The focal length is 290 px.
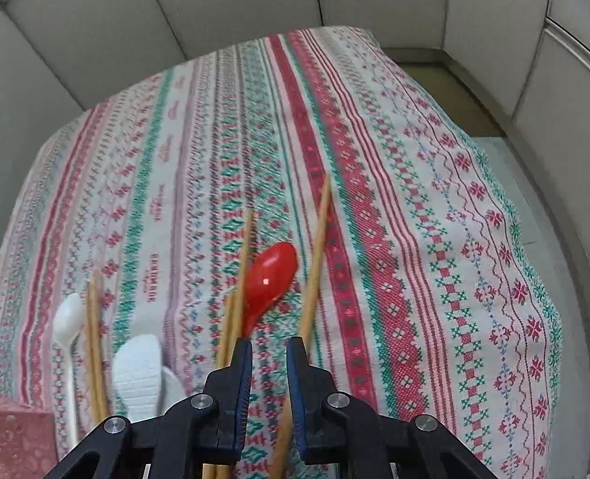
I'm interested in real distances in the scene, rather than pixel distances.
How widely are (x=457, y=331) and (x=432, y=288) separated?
0.102ft

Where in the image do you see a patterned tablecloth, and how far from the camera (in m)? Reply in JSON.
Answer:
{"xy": [362, 142], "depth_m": 0.229}

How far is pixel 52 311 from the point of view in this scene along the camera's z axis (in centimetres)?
20.1

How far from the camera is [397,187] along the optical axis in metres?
0.20

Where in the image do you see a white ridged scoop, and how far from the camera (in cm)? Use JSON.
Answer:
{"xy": [139, 374], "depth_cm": 15.3}

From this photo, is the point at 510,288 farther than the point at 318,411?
Yes

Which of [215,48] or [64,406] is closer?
[64,406]

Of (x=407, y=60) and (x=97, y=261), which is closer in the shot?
(x=97, y=261)

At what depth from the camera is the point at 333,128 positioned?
0.24 metres

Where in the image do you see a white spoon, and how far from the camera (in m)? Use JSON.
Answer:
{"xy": [66, 333], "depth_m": 0.179}

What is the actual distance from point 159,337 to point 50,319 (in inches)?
5.79

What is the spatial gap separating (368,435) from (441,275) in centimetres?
13.2

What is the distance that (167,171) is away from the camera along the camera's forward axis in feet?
0.82

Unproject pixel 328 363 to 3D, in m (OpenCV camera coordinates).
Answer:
(0.021, 0.070, 0.153)

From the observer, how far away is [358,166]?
0.22m

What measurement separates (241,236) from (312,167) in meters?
0.08

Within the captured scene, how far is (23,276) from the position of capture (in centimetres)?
22.8

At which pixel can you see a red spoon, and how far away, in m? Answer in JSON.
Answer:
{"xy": [269, 279], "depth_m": 0.175}

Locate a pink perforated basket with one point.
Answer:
(1, 442)

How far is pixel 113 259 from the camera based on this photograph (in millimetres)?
216

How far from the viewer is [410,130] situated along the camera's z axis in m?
0.23

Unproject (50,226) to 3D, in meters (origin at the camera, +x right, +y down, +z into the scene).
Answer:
(-0.294, -0.027, 0.255)
